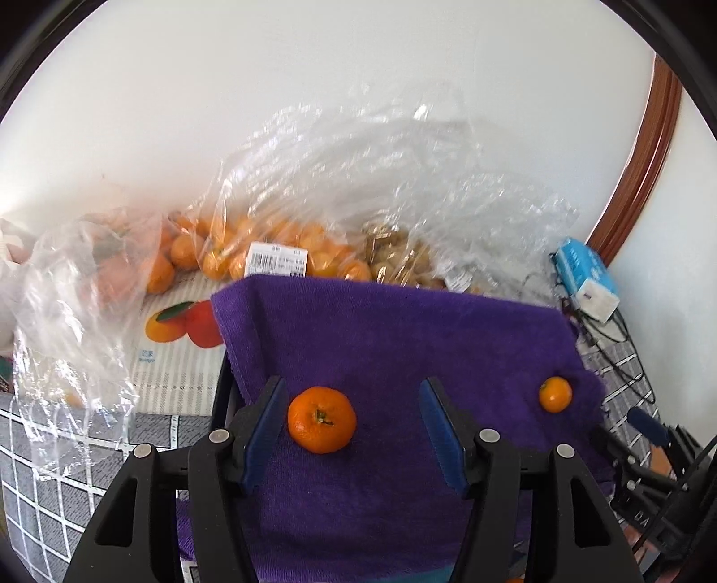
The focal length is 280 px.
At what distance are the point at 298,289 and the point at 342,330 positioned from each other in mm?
49

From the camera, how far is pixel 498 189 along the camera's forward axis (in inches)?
9.92

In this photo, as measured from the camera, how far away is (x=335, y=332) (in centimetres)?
22.1

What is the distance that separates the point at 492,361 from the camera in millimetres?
232

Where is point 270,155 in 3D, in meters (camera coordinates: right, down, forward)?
(-0.077, -0.143, 0.215)

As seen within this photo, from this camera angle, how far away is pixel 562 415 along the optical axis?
0.658 feet

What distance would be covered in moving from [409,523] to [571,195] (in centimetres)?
52.8

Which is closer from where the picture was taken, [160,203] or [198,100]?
[198,100]

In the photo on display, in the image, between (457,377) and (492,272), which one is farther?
(492,272)

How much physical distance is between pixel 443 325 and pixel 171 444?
241 mm

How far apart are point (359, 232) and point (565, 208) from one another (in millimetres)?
248

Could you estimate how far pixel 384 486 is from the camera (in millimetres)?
153

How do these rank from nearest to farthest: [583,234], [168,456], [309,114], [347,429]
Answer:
[168,456]
[347,429]
[309,114]
[583,234]

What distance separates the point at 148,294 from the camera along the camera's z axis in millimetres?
218

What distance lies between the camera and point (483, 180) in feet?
0.844

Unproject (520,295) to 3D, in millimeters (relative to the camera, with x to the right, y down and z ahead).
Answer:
(205, -19, 296)

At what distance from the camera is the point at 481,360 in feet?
0.758

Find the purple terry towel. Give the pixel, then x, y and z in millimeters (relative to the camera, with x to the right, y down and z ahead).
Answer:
(403, 340), at (42, 25, 231)

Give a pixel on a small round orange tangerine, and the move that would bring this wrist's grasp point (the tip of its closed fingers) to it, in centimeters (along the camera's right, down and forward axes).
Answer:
(321,419), offset (-1.8, 2.5, 1.4)
